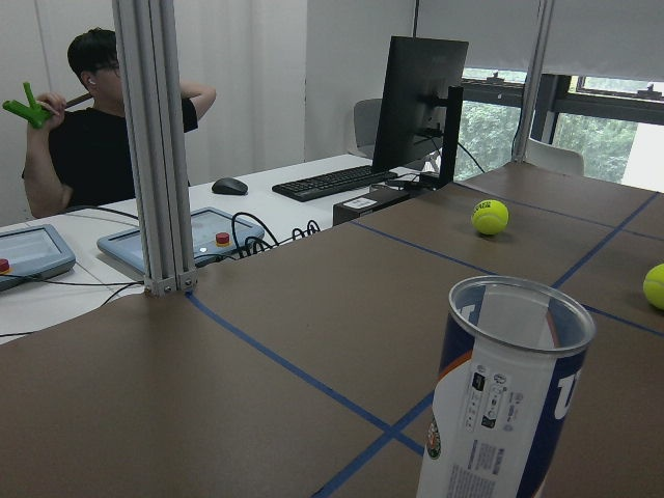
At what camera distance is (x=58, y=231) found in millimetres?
1108

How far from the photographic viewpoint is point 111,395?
19.05 inches

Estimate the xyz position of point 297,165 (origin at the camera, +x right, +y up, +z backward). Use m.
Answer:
(-0.126, 0.308, -1.734)

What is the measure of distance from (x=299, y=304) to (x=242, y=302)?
0.256 ft

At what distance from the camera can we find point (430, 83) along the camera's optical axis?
4.187ft

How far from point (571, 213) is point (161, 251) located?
2.875 ft

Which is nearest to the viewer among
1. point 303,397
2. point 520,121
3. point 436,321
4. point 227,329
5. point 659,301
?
point 303,397

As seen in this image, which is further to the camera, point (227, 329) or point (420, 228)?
point (420, 228)

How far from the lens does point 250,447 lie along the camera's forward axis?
433mm

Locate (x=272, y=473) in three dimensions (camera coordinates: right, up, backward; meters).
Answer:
(-0.051, -0.189, -0.409)

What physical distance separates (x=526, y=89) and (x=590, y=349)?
40.81 inches

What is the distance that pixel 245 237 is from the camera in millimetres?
1045

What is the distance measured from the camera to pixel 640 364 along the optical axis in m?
0.571

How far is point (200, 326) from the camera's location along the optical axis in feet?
1.979

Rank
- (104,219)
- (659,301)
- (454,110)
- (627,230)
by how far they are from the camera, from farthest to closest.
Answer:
(454,110) > (104,219) > (627,230) > (659,301)

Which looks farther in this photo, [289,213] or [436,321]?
[289,213]

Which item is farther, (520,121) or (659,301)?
(520,121)

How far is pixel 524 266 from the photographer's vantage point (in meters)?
0.812

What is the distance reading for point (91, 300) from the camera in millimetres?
844

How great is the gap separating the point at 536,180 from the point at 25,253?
1.236 metres

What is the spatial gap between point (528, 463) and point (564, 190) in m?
1.129

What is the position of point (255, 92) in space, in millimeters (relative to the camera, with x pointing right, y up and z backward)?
(-421, 872, -2654)

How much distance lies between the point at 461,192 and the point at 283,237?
0.446 metres
